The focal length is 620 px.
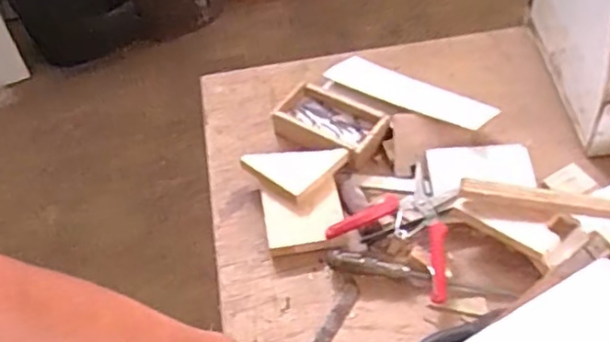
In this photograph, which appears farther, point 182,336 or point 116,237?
point 116,237

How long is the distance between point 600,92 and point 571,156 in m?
0.095

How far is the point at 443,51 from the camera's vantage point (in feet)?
3.070

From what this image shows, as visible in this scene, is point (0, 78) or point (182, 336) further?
point (0, 78)

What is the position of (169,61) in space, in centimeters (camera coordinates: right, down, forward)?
(-43.5, -35.4, 200.8)

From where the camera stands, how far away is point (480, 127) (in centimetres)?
80.5

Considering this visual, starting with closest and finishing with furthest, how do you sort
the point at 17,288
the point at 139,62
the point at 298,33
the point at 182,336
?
the point at 17,288 < the point at 182,336 < the point at 139,62 < the point at 298,33

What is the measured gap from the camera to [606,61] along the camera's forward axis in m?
0.727

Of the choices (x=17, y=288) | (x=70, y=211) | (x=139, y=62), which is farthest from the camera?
(x=139, y=62)

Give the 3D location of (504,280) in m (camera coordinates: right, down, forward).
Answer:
(0.223, 0.123, 0.679)

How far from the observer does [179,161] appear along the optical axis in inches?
71.29

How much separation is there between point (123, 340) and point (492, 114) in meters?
0.555

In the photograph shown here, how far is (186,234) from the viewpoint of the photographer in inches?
65.29

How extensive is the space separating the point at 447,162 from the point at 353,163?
11.8 centimetres

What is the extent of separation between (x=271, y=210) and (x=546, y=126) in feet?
1.284

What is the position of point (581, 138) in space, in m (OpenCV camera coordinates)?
(0.362, -0.043, 0.796)

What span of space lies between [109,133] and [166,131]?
17.0cm

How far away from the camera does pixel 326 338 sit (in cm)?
65.5

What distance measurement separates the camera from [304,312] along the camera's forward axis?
2.222ft

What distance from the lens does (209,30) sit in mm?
2121

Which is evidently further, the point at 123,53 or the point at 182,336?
the point at 123,53

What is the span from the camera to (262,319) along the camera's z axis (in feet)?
2.209

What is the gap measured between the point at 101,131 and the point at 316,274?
1376 mm
